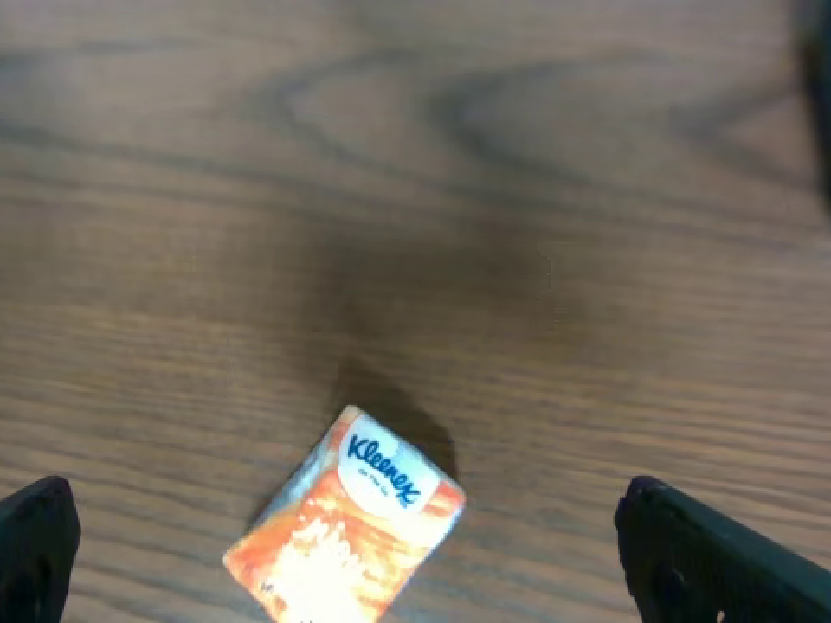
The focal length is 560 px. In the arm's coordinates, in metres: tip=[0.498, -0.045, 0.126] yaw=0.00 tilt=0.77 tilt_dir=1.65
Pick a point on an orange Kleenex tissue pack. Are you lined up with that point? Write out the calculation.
Orange Kleenex tissue pack: at (362, 513)
Spot straight below the gripper: (362, 502)
Gap right in the image ≈ 0.000 m
Gap up in the image ≈ -0.003 m
Image right, in the arm's axes = (cos(yaw), sin(yaw)) = (cos(0.00), sin(0.00)) = (1.000, 0.000)
Image up, in the arm's axes = (-sin(yaw), cos(yaw)) = (0.000, 1.000)
Move = gap right * image right + gap up * image up = 0.000 * (1.000, 0.000) + (-0.003) * (0.000, 1.000) = (0.000, -0.003) m
New position = tip + move = (0.498, -0.045) + (0.000, -0.003) = (0.498, -0.048) m
Distance to move = sqrt(0.000^2 + (-0.003)^2) = 0.003 m
Lined up (within 0.02 m)? 0.003 < 0.02, so yes
